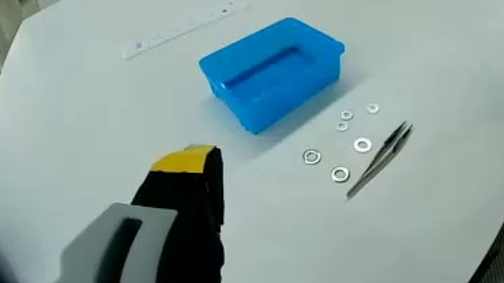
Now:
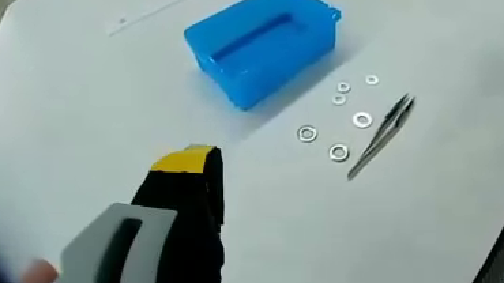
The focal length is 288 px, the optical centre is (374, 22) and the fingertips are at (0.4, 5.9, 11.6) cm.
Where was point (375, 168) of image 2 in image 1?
[373, 189]
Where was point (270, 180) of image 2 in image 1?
[276, 198]
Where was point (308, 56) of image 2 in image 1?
[314, 85]
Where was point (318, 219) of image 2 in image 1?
[318, 235]
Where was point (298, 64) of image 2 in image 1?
[305, 93]
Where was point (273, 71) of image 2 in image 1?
[281, 98]
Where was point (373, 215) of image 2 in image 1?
[370, 232]
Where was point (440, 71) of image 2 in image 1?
[438, 99]
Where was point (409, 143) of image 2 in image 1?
[406, 167]
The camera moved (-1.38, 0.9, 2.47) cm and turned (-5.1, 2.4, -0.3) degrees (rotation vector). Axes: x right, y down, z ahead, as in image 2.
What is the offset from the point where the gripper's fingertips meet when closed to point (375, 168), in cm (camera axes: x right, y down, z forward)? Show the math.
Same point in image 1: (373, 189)
Lens distortion: noticeable, but triangulation still works here
Corrected for the turn = (373, 189) rotated by (5.1, -2.4, 0.3) degrees = (360, 156)
Parallax in x = 360 - 375 = -15 px
Pixels from centre = 360 - 374 = -14 px
Depth = (focal length * move right - pixels from centre * move ahead) / parallax = (288 * (-1.38) - (-14) * 2.47) / (-15) = (-397.44 - (-34.58)) / (-15) = -362.86 / (-15) = 24.2 cm
Right of the camera: about 0.1 cm
Down from the camera: about 13.5 cm
Offset = (right, down, depth) - fingertips = (0.1, 13.5, 24.2) - (0.4, 5.9, 11.6) = (-0.3, 7.6, 12.6) cm
Between the fingers? no
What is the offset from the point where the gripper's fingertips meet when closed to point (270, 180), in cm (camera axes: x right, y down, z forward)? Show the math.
Same point in image 1: (276, 198)
Lens distortion: too large to triangulate
Depth by eye: about 21.7 cm
Right of the camera: about -9.3 cm
Down from the camera: about 14.0 cm
Offset = (right, down, depth) - fingertips = (-9.3, 14.0, 21.7) - (0.4, 5.9, 11.6) = (-9.7, 8.1, 10.1) cm
Between the fingers? no
